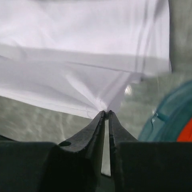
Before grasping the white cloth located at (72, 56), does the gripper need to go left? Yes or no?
Yes.

